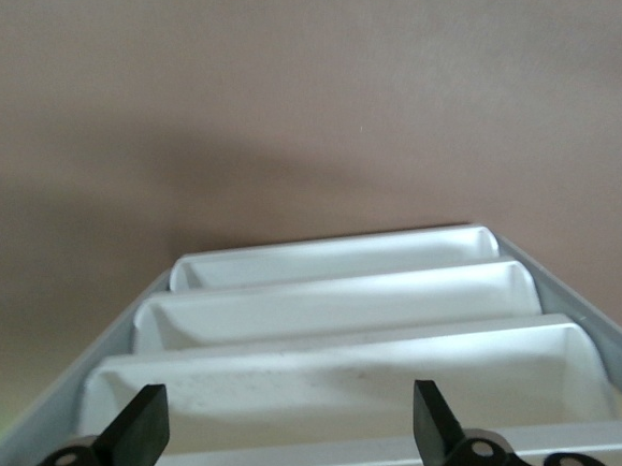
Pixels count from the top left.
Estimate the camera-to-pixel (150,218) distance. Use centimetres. 35
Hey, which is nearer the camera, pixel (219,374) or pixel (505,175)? pixel (219,374)
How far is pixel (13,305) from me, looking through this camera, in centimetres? 38
